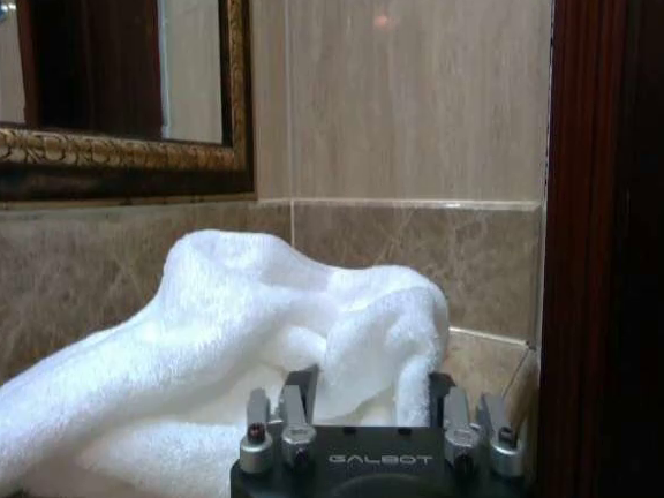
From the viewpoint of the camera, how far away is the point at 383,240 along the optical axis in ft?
1.488

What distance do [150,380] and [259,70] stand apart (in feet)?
1.329

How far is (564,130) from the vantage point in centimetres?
35.2

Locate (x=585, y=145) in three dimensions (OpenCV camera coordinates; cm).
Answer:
(24.1, -7.4, 34.5)

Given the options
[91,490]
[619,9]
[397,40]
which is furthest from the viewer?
[397,40]

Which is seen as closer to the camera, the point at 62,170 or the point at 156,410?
the point at 156,410

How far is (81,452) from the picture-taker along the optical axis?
0.176 m

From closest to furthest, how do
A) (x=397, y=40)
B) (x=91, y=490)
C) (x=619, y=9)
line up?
(x=91, y=490) → (x=619, y=9) → (x=397, y=40)

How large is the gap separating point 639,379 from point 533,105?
25.9 centimetres

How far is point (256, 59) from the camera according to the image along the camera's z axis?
20.08 inches

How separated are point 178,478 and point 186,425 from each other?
0.018 meters

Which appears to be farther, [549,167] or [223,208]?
[223,208]

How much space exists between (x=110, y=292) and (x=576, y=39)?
1.536 feet

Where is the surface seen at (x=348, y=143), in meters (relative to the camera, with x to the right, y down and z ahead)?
(0.023, -0.103, 0.492)

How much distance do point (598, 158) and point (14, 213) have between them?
1.632 ft

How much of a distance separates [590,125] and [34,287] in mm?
492

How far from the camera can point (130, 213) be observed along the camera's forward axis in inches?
14.45

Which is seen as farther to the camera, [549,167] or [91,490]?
[549,167]

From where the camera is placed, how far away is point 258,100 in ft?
1.687

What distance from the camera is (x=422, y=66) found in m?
0.432

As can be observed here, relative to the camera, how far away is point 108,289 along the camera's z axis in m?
0.350

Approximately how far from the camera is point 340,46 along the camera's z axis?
1.630ft

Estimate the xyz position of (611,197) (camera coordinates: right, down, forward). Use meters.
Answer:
(0.264, -0.036, 0.340)
